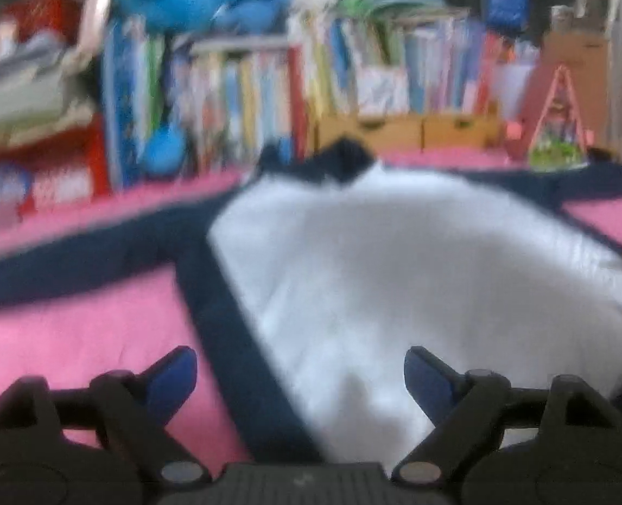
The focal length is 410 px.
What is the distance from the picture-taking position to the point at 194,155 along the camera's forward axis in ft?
2.151

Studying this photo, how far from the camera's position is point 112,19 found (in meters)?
0.501

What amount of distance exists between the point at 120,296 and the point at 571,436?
334 mm

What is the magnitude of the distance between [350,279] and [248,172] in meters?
0.408

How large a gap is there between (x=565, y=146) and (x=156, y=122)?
80.1 cm

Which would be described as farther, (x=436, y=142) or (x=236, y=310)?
(x=436, y=142)

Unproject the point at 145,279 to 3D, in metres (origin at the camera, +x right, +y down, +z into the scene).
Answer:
(-0.150, 0.024, 0.343)

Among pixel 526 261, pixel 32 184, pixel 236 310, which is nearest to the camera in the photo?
pixel 236 310

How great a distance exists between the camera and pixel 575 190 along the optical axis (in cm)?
55.0

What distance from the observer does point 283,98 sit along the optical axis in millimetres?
700

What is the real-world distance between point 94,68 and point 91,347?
18.83 inches

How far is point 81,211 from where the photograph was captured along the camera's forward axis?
21.20 inches

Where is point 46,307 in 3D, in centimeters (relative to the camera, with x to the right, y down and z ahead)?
(-23.1, 4.8, 29.7)

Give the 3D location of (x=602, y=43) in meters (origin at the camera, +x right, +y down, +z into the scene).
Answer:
(0.672, -0.481, 0.652)

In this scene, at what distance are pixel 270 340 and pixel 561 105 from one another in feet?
2.613

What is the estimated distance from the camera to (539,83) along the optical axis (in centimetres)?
71.0

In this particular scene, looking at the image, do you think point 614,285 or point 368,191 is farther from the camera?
point 368,191

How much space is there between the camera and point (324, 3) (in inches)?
28.11

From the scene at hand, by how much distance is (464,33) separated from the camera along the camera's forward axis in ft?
2.581

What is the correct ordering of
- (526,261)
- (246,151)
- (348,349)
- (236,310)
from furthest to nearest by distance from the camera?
(246,151)
(526,261)
(236,310)
(348,349)

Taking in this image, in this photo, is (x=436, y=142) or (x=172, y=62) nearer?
(x=172, y=62)

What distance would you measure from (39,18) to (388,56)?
67.6 cm

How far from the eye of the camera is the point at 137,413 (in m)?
0.075
